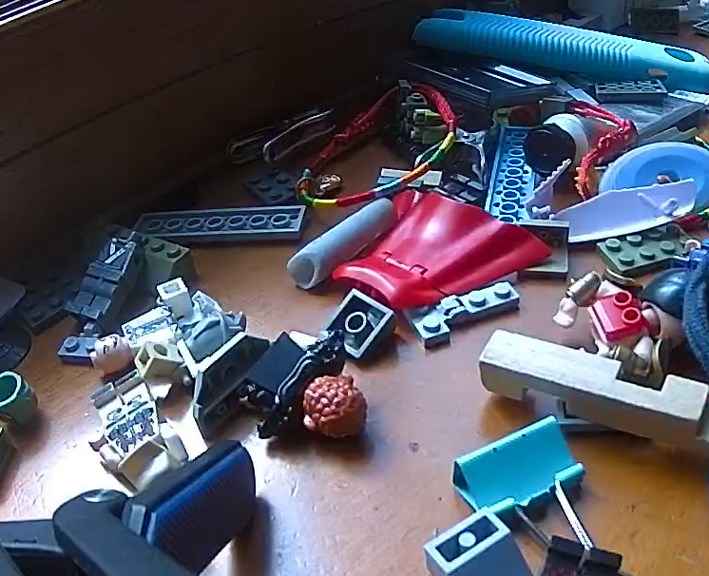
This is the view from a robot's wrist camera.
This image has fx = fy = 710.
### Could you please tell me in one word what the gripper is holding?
Nothing

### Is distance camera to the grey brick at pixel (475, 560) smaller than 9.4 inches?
yes

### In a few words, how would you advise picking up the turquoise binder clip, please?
Grip its flat sides gently

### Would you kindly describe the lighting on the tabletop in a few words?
Uneven, with bright glare and shadows

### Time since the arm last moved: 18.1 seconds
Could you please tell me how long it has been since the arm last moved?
It has been 18.1 seconds since the arm last moved.

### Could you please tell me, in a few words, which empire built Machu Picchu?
The Inca Empire

